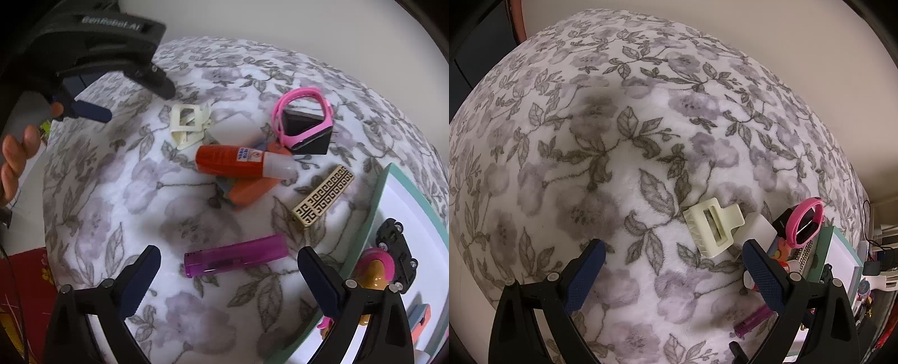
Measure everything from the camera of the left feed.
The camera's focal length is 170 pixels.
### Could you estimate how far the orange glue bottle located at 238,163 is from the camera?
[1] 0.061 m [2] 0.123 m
2

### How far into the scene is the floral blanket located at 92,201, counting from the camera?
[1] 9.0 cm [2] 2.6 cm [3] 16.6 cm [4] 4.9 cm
3

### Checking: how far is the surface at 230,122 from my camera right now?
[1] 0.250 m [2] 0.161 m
2

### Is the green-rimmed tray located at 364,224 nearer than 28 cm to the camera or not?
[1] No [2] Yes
2

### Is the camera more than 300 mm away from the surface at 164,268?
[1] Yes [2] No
2

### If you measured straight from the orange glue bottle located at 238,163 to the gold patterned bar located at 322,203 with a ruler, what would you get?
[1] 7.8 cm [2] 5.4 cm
1

